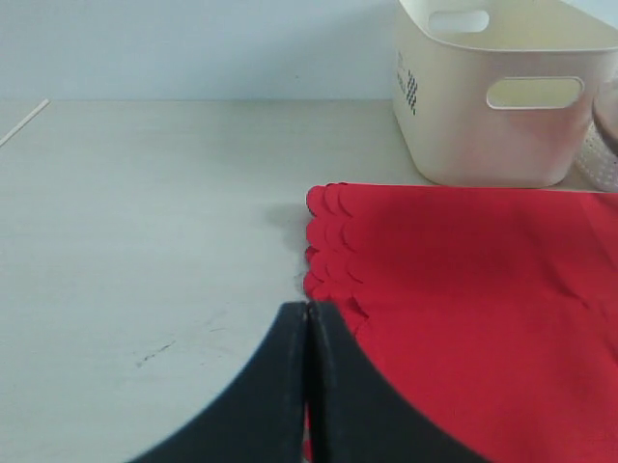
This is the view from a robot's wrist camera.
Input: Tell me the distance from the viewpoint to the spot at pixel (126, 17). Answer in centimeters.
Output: 60.2
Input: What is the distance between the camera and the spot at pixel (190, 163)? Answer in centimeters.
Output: 52.6
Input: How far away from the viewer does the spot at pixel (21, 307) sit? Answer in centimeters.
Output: 35.6
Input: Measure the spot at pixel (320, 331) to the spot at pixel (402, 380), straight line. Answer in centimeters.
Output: 22.0
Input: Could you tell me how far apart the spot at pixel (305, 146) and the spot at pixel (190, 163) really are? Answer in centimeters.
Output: 13.3
